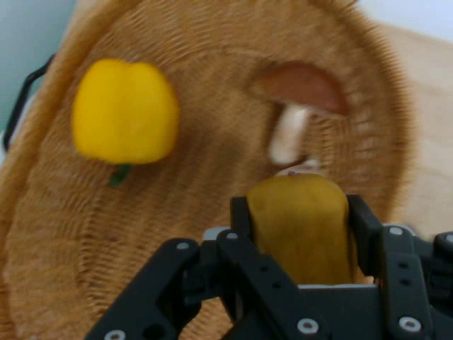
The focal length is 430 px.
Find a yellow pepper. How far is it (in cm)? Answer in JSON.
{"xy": [126, 105], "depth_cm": 31.0}
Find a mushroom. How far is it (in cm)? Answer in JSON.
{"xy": [308, 91], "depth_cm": 30.7}
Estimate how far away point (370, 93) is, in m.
0.330
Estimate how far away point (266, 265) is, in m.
0.120
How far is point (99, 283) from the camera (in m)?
0.357
